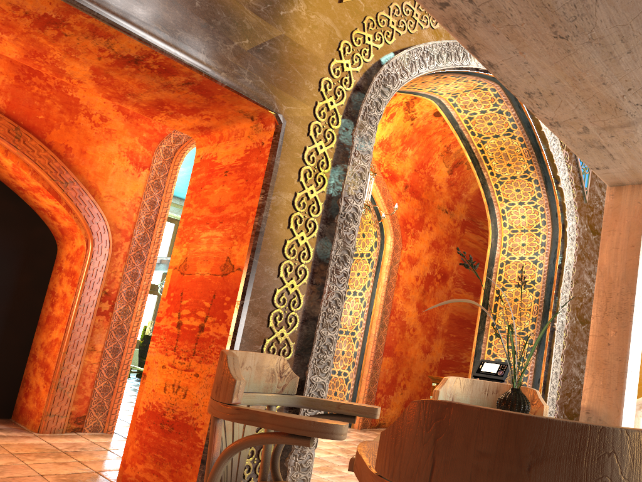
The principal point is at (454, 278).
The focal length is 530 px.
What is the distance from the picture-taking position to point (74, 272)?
557 cm

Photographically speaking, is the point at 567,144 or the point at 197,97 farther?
the point at 197,97

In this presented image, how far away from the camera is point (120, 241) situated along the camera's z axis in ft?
19.0

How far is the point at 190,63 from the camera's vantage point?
10.3 feet

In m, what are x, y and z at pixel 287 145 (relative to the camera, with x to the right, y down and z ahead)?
(-1.13, -0.92, 3.68)

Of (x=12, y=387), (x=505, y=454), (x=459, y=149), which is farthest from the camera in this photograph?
(x=459, y=149)

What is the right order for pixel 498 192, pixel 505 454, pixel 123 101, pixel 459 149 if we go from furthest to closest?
pixel 459 149
pixel 498 192
pixel 123 101
pixel 505 454

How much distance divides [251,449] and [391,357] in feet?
18.7

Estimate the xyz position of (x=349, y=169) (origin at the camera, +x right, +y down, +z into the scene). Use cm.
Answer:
(-77, -82, 400)

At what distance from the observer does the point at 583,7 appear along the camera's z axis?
184 cm

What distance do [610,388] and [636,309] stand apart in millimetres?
484

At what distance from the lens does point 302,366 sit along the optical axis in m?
3.84

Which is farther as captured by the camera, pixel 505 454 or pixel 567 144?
pixel 567 144

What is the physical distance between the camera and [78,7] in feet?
8.84

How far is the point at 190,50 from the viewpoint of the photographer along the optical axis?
313cm

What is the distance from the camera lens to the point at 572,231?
23.3 feet

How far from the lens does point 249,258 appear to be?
351 cm

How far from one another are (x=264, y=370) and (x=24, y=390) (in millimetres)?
5112

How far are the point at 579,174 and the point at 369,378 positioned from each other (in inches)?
178

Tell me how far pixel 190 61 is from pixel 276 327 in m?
1.73

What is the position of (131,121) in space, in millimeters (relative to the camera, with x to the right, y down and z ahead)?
(-3496, -1720, 5825)

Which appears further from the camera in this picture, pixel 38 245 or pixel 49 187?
pixel 38 245

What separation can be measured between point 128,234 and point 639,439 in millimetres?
6283
